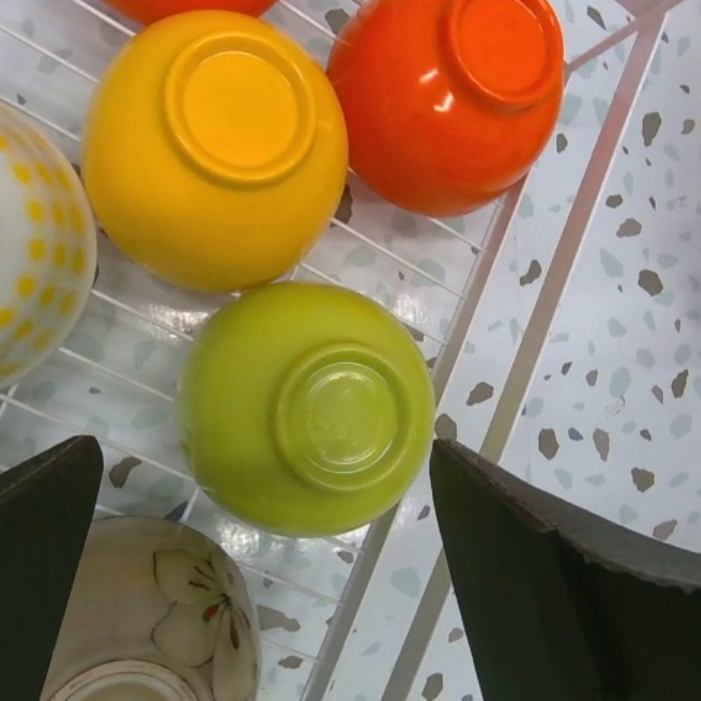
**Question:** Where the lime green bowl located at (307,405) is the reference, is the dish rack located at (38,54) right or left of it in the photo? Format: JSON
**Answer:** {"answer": "left"}

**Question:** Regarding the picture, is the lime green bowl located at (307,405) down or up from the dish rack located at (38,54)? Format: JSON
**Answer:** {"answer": "down"}

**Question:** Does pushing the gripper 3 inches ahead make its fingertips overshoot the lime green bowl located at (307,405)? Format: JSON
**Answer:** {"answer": true}

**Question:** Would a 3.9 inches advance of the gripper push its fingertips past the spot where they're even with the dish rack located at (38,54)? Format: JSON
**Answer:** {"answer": false}

